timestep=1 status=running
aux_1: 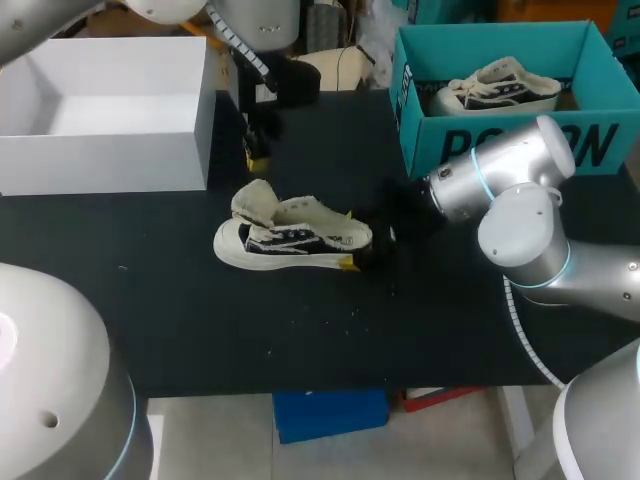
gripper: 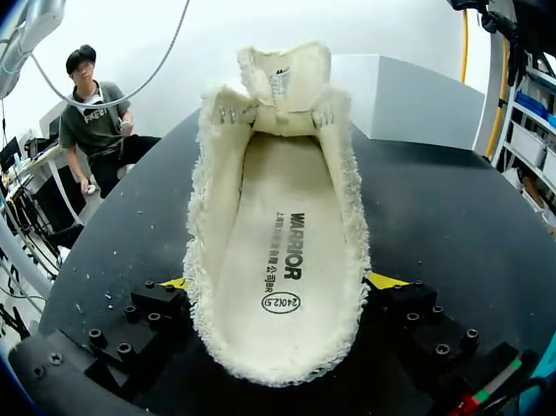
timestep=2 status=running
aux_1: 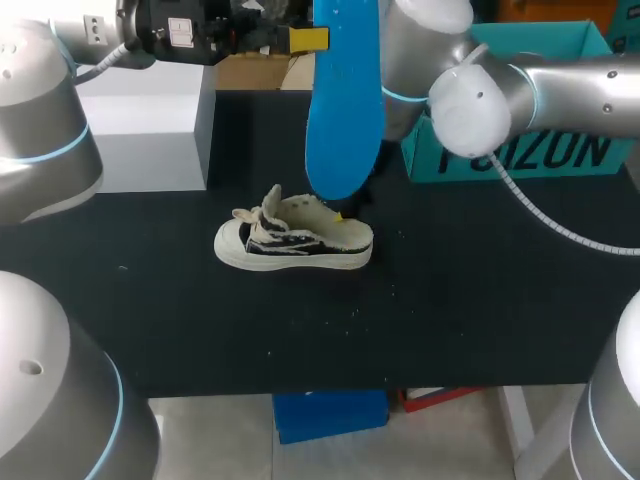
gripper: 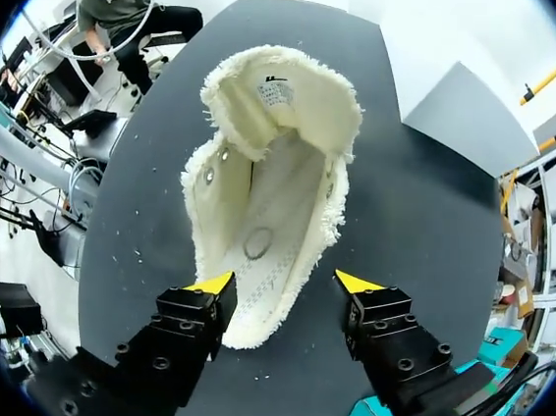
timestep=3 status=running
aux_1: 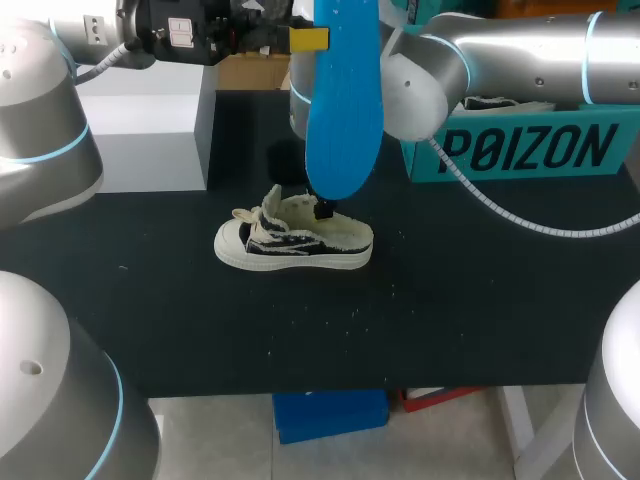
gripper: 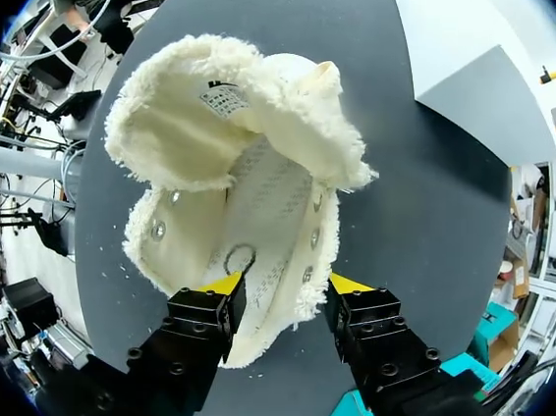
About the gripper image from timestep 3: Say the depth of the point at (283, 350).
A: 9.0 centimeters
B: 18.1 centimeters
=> B
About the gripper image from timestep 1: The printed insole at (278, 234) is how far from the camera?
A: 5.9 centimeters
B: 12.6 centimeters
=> B
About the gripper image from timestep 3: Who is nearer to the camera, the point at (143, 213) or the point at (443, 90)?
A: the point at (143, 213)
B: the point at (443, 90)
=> A
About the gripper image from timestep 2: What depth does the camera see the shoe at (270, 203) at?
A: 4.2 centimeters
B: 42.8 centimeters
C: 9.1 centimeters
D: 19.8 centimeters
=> D
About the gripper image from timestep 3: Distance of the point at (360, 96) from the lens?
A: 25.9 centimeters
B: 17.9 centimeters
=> B
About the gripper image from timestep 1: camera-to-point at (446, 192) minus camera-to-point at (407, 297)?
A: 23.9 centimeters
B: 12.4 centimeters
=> B
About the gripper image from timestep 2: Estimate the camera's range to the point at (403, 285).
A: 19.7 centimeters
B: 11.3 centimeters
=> A
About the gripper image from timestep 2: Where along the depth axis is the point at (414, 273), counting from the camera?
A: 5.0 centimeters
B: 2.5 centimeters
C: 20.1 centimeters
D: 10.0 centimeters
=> C
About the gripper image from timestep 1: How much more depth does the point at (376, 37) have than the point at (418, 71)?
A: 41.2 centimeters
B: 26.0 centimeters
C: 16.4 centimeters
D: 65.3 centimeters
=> D
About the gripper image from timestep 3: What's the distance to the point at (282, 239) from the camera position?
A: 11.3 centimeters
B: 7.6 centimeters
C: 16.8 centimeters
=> C
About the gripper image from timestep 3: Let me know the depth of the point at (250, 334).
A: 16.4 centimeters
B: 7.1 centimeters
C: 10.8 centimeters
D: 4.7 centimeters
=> A
